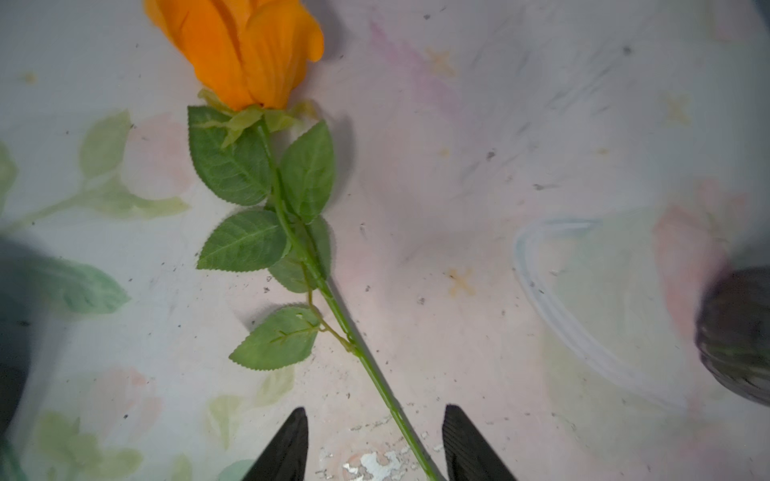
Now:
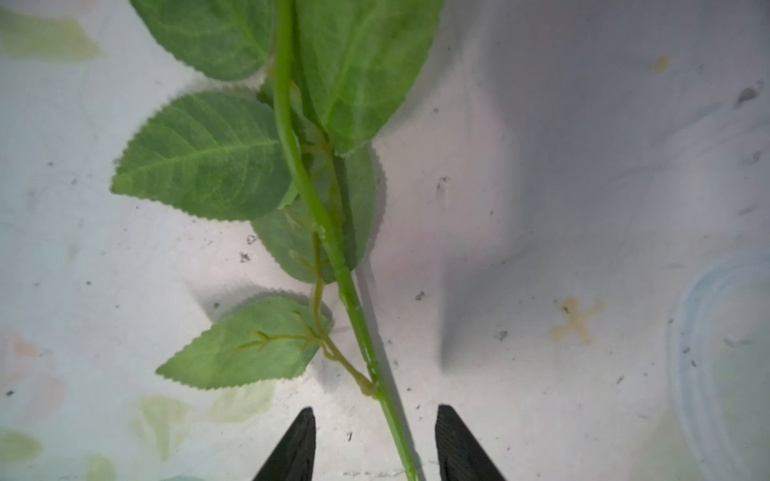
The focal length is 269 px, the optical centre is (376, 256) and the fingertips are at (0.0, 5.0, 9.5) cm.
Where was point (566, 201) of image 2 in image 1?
[427, 220]
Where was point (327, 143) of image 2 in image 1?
[300, 220]
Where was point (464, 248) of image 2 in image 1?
[384, 256]
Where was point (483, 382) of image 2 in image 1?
[421, 335]
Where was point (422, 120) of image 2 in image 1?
[344, 200]
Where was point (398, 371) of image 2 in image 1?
[368, 339]
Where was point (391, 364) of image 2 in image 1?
[362, 335]
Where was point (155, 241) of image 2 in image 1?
[217, 292]
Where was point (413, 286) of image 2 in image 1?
[362, 284]
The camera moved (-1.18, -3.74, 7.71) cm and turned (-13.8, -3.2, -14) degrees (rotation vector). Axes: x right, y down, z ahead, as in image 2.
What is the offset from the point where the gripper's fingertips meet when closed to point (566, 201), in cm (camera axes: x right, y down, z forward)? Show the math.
Same point in image 1: (427, 220)
Lens distortion: small
Corrected for the turn = (427, 220) rotated by (13.8, 3.2, 14) degrees = (462, 167)
Disparity in x = 462 − 566 = -104 px
Pixels from centre = 462 − 376 = 86 px
Depth = (focal length × move right − pixels from centre × move ahead) ÷ disparity = (269 × (-1.18) − 86 × 7.71) ÷ (-104) = (-317.42 − 663.06) ÷ (-104) = -980.48 ÷ (-104) = 9.4 cm
Right of the camera = (x − centre x) × depth ÷ focal length = (566 − 376) × 9.4 ÷ 269 = 6.6 cm
Down from the camera = (y − centre y) × depth ÷ focal length = (201 − 256) × 9.4 ÷ 269 = -1.9 cm
From the fingertips = (right, down, depth) − fingertips = (6.6, -1.9, 9.4) − (0.0, 5.0, 9.5) = (6.6, -6.9, -0.1) cm
Between the fingers? no
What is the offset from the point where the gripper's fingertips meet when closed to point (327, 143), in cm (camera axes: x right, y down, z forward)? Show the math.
Same point in image 1: (300, 220)
Lens distortion: small
Corrected for the turn = (300, 220) rotated by (13.8, 3.2, 14) degrees = (331, 135)
Disparity in y = 135 − 143 = -8 px, too small to triangulate
Depth by eye ≈ 8.0 cm
Right of the camera ≈ -1.5 cm
Down from the camera ≈ -3.2 cm
From the fingertips = (right, down, depth) − fingertips = (-1.5, -3.2, 8.0) − (0.0, 5.0, 9.5) = (-1.5, -8.2, -1.5) cm
Between the fingers? no
